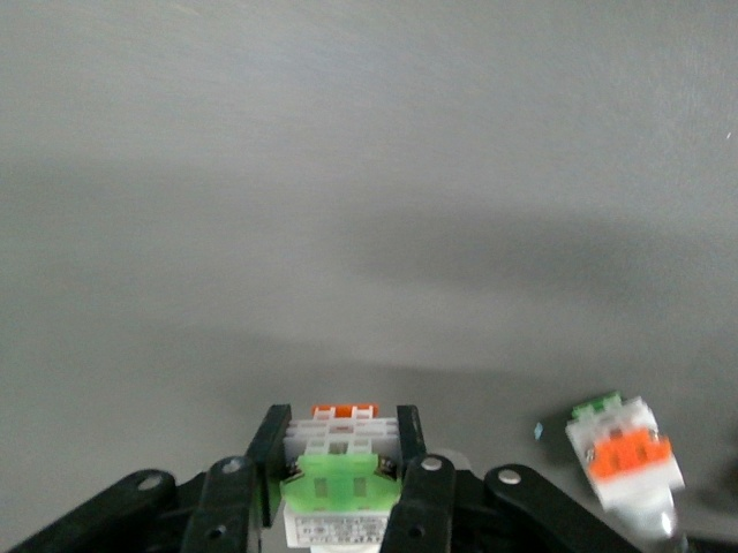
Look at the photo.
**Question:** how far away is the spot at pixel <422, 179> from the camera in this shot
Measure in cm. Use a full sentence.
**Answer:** In camera coordinates, the spot at pixel <422, 179> has a depth of 19.5 centimeters.

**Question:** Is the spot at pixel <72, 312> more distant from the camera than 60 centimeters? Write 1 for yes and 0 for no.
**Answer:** 0

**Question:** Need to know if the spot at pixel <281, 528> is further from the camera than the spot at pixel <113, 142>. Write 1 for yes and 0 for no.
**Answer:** 1

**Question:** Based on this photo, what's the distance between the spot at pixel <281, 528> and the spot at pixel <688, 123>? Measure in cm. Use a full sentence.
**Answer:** As the crow flies, the spot at pixel <281, 528> to the spot at pixel <688, 123> is 29.3 centimeters.

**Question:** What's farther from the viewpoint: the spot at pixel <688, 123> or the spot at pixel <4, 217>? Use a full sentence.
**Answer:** Of the spot at pixel <688, 123> and the spot at pixel <4, 217>, the more remote from the camera is the spot at pixel <4, 217>.

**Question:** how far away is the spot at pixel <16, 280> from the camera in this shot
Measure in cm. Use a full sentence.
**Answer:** Measured from the camera, the spot at pixel <16, 280> is 22.9 centimeters away.

